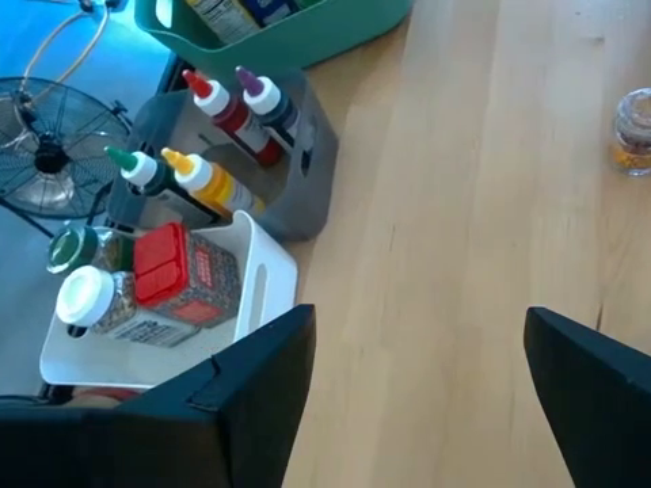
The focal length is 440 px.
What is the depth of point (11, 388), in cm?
165.5
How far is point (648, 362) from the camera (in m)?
0.074
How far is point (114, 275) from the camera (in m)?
0.349
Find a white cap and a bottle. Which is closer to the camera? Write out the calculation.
White cap: pixel (86, 293), depth ~ 31.6 cm
Bottle: pixel (231, 115), depth ~ 39.2 cm
Comparison: 31.6 < 39.2
Closer to the camera: white cap
